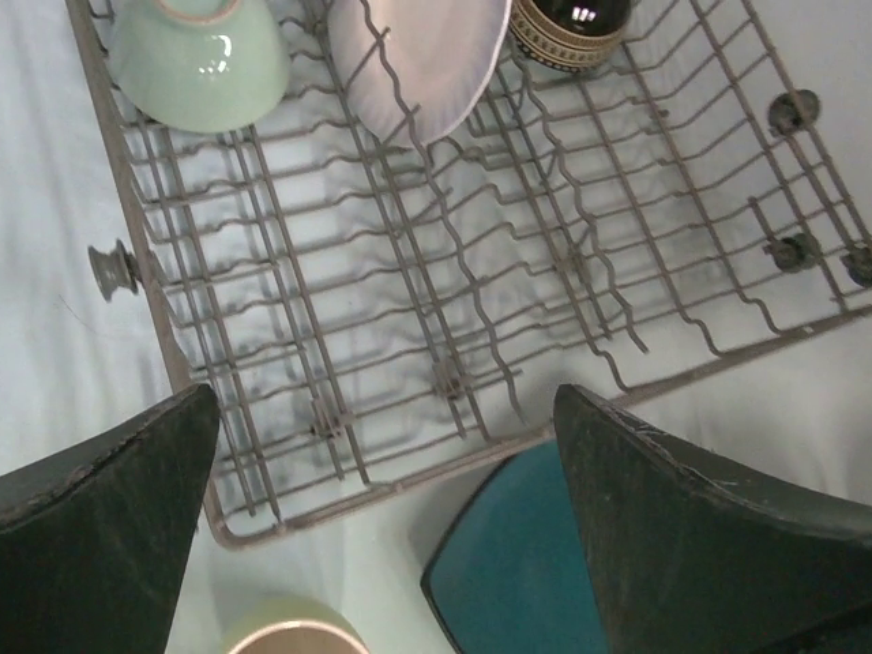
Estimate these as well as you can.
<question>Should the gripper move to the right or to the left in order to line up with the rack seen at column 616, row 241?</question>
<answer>Right.</answer>
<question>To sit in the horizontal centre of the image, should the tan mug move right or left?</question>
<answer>Right.</answer>
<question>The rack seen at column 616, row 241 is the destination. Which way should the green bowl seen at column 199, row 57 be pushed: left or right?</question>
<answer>Right.</answer>
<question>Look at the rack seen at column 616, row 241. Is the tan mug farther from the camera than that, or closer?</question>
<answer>Closer.</answer>
